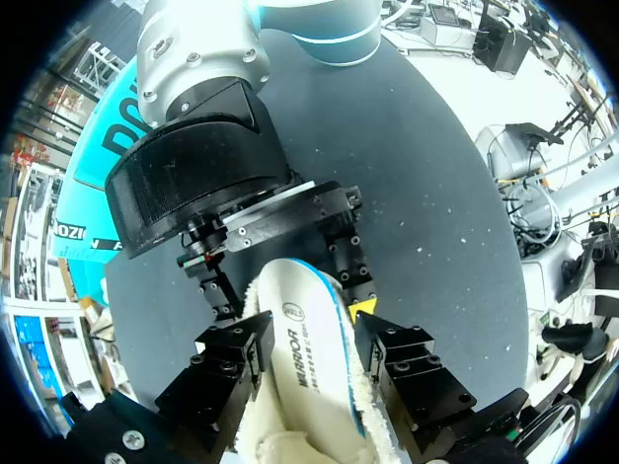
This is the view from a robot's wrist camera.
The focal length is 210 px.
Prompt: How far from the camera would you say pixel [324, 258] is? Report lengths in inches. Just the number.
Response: 6.7

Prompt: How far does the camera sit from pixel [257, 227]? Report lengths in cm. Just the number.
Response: 11.0

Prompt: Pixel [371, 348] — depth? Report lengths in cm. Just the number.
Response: 8.3

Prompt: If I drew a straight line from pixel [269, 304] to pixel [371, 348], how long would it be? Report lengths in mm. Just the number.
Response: 71

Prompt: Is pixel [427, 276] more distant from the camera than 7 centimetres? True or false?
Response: True

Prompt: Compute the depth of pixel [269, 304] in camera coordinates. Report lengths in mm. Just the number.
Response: 127

